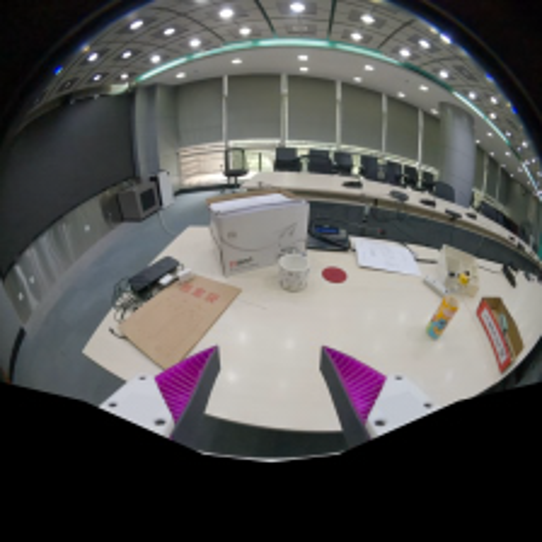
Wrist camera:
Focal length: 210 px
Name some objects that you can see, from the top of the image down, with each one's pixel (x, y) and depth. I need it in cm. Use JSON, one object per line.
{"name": "black office chair", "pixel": [286, 158], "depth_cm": 432.7}
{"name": "black office chair", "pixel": [342, 160], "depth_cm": 444.7}
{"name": "black office chair", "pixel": [318, 160], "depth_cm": 407.4}
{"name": "black office chair", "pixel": [235, 163], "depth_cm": 466.3}
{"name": "black office chair", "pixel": [368, 165], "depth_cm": 425.7}
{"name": "black office chair", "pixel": [393, 173], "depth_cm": 404.7}
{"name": "black office chair", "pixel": [410, 177], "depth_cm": 454.6}
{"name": "black office chair", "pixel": [427, 180], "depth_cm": 460.5}
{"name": "white paper sheet", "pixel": [274, 199], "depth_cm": 78.4}
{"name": "white cardboard box", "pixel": [248, 233], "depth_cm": 65.0}
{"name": "white paper sheet", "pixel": [371, 252], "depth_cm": 82.1}
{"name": "white patterned mug", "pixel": [293, 269], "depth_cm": 69.8}
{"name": "red round coaster", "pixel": [332, 274], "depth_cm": 72.1}
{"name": "brown paper envelope", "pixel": [168, 327], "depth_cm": 51.5}

